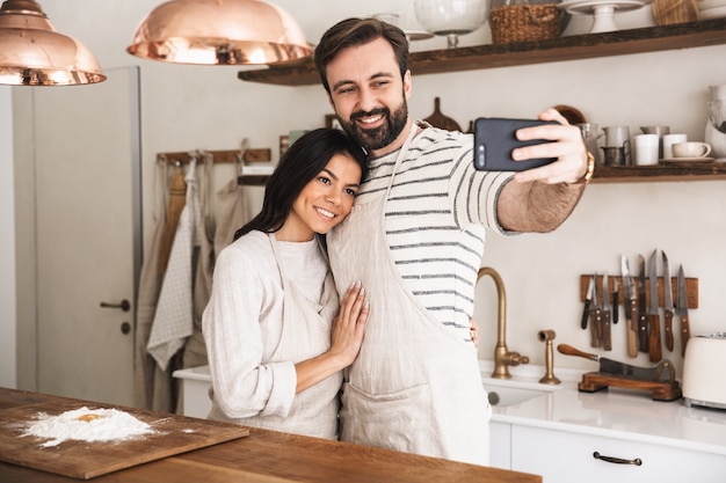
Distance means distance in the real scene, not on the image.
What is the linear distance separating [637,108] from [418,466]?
1.77 m

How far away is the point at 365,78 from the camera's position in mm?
2100

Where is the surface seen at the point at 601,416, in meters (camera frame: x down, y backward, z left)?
(0.50, -2.66, -0.68)

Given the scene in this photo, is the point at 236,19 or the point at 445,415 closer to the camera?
the point at 236,19

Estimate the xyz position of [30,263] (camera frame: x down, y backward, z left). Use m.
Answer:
(0.11, -4.67, 1.68)

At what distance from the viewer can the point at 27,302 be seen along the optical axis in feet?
15.5

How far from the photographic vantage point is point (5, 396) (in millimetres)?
2314

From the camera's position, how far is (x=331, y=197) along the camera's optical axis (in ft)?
7.06

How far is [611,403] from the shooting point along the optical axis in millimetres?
2838

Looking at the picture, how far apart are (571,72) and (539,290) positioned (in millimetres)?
757

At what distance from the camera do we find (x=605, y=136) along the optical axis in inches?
116

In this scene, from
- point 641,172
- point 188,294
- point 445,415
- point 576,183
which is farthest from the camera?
point 188,294

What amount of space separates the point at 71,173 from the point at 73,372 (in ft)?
3.20

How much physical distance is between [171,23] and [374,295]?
77cm

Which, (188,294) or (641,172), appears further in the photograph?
(188,294)

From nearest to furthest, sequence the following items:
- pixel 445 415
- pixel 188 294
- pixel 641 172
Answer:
pixel 445 415
pixel 641 172
pixel 188 294

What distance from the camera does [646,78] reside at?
118 inches

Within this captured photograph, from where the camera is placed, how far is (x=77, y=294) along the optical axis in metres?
4.53

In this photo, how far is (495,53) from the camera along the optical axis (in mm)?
3027

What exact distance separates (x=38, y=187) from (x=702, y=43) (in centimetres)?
321

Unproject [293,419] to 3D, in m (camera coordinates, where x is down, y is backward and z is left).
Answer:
(0.41, -2.13, 0.16)

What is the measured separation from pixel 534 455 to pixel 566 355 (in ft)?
1.96

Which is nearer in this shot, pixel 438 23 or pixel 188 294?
pixel 438 23
